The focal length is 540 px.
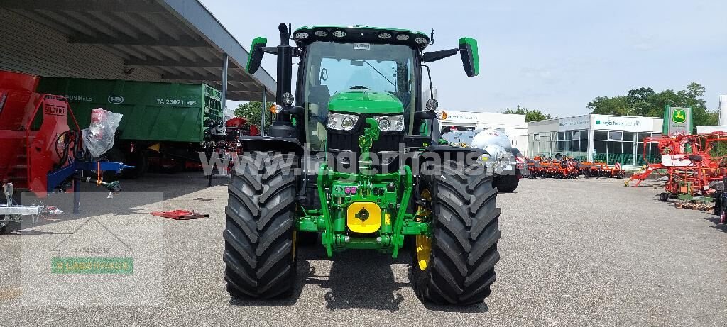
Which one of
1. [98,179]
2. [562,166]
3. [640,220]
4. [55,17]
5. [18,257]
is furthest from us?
[562,166]

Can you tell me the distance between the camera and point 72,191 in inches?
346

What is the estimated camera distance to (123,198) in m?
11.1

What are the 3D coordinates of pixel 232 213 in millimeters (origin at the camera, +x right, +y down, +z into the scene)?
(-1020, 392, 4184)

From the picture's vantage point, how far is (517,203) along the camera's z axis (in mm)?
13086

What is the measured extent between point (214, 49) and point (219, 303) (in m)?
15.0

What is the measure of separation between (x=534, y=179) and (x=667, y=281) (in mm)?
19788

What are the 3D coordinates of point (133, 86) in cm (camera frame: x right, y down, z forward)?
(-632, -212, 1475)

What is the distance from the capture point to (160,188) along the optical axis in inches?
551

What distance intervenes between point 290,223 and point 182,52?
17359 mm

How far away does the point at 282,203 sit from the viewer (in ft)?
13.8

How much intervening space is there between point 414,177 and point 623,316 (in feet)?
6.86

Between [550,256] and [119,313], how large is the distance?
4.86 meters

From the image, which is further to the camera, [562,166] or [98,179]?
[562,166]

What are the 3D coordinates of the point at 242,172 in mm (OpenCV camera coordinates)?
(-984, 69, 4371)

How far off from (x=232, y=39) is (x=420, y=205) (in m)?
15.7

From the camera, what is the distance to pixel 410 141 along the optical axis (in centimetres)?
546

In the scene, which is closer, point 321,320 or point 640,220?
point 321,320

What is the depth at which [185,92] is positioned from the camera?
14812mm

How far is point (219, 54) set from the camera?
1898cm

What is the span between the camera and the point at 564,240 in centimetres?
781

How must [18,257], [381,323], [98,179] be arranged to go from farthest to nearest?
[98,179] > [18,257] > [381,323]

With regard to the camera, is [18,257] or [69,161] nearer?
[18,257]
